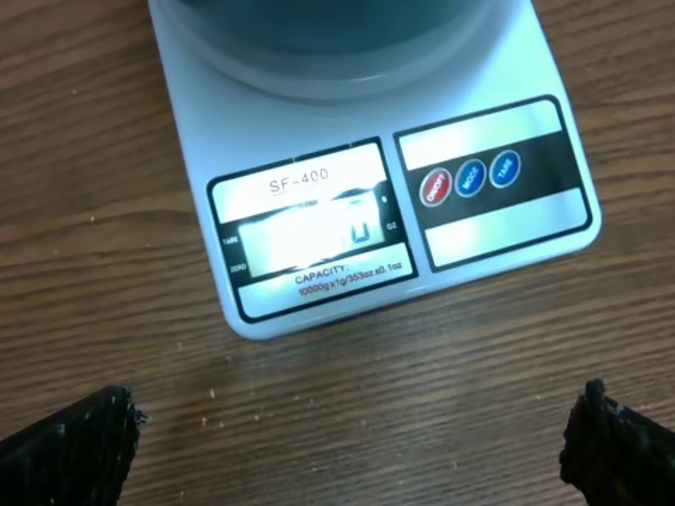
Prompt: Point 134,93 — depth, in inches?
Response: I'd say 8.1 inches.

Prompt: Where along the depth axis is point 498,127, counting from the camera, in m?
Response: Maybe 0.176 meters.

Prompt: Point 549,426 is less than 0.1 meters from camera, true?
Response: No.

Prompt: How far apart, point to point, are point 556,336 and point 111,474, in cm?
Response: They're about 16.2 centimeters apart.

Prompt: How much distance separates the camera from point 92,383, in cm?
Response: Around 18.3 centimeters.

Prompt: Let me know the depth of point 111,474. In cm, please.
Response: Approximately 9.0 centimeters.

